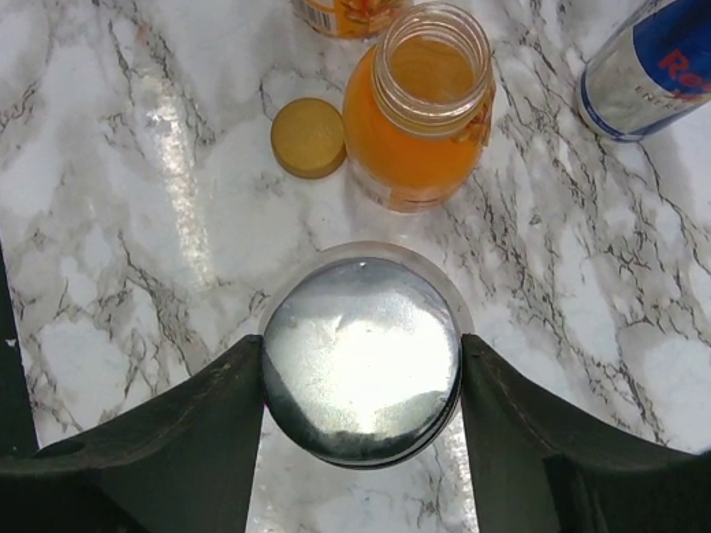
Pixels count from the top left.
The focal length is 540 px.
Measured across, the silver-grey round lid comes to 0.05 meters.
